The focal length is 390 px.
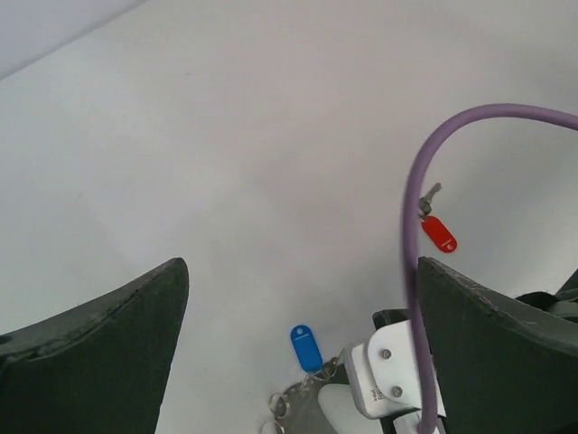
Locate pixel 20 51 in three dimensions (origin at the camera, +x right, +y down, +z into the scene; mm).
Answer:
(-386, -237, 571)

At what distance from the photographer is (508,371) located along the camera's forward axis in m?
0.080

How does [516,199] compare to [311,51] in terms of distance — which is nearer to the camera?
[516,199]

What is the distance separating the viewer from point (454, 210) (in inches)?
17.40

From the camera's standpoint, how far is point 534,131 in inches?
18.98

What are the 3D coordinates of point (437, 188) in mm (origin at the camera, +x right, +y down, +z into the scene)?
(177, -34, 455)

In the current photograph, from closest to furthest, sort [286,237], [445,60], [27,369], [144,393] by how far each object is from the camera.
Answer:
[27,369] → [144,393] → [286,237] → [445,60]

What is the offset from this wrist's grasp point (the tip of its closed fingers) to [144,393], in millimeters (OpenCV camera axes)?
(-46, 32, -38)

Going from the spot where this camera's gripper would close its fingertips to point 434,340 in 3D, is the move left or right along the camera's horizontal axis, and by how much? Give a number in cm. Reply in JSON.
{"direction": "right", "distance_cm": 4.4}

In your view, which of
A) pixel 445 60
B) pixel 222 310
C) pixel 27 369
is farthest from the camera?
pixel 445 60

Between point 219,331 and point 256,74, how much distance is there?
1.155 ft

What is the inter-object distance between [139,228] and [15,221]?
153mm

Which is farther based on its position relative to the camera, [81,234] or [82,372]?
[81,234]

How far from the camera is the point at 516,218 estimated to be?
17.12 inches

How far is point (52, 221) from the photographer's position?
47.1 centimetres

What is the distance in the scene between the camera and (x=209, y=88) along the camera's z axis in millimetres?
545

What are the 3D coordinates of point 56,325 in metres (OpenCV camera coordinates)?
(-0.051, 0.024, 0.087)

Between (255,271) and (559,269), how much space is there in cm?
33.3

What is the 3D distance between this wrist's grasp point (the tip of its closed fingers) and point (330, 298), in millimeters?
272

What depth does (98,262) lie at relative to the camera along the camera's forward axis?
44.5 cm

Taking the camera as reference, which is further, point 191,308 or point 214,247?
point 214,247

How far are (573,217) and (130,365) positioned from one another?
0.497m

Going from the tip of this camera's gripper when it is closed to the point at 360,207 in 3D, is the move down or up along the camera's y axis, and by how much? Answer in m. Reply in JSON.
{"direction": "up", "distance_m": 0.029}

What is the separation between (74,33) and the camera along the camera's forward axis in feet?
1.971

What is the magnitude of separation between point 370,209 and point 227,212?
16.8 cm

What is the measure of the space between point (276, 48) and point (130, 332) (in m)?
0.544

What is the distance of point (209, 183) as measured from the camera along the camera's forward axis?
479 mm
